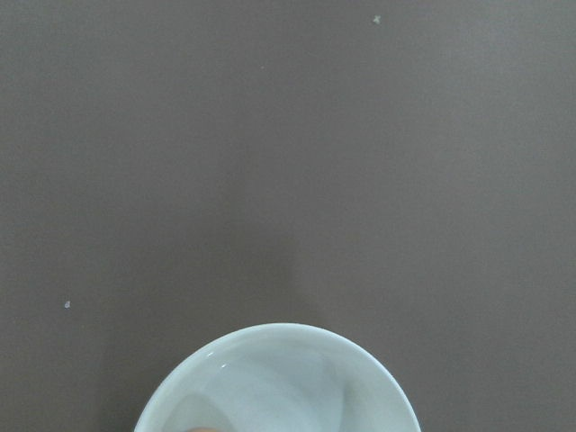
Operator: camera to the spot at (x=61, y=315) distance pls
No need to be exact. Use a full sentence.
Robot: The image puts the spot at (x=61, y=315) at a depth of 206 mm.
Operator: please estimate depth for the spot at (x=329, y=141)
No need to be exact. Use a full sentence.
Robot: The camera sees the spot at (x=329, y=141) at a depth of 238 mm.
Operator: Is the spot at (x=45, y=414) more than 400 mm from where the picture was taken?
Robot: No
